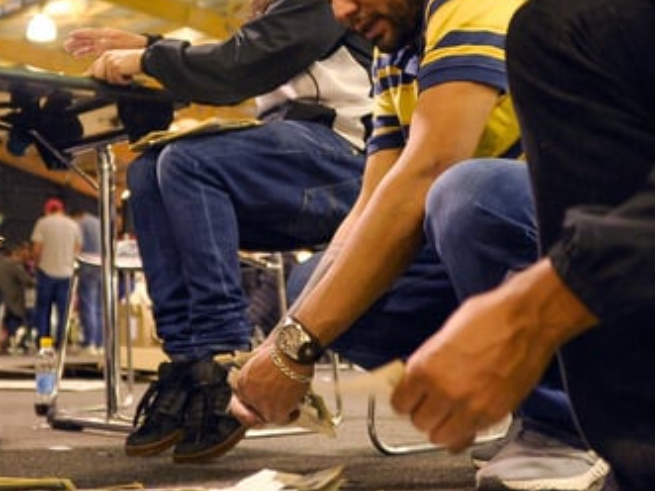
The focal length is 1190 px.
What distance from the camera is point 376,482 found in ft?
7.19

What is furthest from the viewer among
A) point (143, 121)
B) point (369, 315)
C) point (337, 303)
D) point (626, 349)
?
point (143, 121)

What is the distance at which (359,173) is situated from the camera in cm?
258

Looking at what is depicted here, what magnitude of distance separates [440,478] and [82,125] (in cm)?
125

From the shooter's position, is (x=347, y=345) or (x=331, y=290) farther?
(x=347, y=345)

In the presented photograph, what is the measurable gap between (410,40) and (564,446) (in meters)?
0.74

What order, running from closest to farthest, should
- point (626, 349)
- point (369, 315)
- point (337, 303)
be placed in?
point (626, 349), point (337, 303), point (369, 315)

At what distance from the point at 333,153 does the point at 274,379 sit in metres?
1.00

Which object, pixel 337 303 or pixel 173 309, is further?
pixel 173 309

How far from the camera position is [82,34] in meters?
2.83

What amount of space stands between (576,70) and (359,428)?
2480 millimetres

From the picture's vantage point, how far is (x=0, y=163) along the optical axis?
68.5 ft

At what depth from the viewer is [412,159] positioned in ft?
6.10

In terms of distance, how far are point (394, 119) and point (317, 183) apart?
413 millimetres

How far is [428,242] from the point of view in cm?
218

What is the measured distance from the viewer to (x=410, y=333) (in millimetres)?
2339

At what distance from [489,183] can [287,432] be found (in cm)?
170

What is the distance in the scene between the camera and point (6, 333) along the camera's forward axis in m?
12.8

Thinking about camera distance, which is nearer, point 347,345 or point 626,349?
point 626,349

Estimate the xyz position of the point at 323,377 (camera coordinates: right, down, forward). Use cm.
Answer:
(-3, 74, 685)

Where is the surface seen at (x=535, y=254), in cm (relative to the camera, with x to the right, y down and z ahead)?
(32, 1, 184)

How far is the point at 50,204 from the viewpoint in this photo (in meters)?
11.0

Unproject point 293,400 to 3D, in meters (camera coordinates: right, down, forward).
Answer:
(-0.05, 0.21, 1.65)
